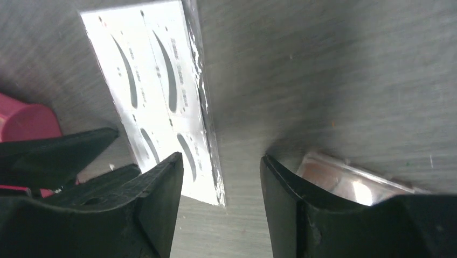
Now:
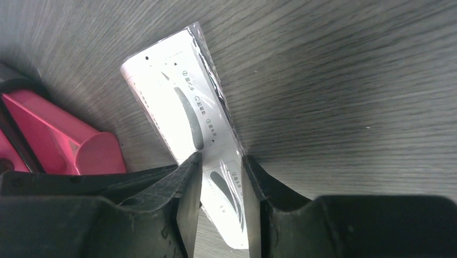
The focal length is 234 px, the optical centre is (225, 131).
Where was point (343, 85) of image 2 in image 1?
[271, 20]
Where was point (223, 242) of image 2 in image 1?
hidden
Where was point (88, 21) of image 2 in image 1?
out of view
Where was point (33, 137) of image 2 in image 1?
out of view
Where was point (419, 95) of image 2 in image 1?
[329, 23]
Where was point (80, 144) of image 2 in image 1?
[4, 118]
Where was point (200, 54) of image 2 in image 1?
out of view
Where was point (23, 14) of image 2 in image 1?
out of view
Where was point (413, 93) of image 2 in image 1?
[325, 20]
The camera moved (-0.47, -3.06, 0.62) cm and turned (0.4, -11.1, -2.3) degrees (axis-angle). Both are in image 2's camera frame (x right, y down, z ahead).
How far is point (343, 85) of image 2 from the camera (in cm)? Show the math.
In image 1: (271, 20)
Lens distortion: small
Without the rotation = (271, 20) rotated by (-0.4, 11.1, 2.3) degrees = (325, 18)
Disparity in y = 18 - 85 = -67 px
Pixels from centre = 18 - 131 = -113 px
Depth = (focal length * move down - pixels from centre * move ahead) / disparity = (234 * (-3.06) - (-113) * 0.62) / (-67) = (-716.04 - (-70.06)) / (-67) = -645.98 / (-67) = 9.6 cm
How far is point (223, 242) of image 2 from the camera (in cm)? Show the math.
In image 1: hidden, so can't triangulate
Depth ≈ 22.9 cm
